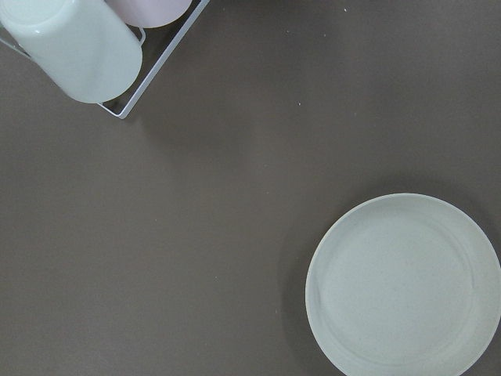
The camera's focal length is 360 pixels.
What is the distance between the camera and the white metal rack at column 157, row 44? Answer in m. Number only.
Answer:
0.375
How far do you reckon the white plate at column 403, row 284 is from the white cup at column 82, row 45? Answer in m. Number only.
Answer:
0.367
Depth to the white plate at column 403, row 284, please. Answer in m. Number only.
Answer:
0.386
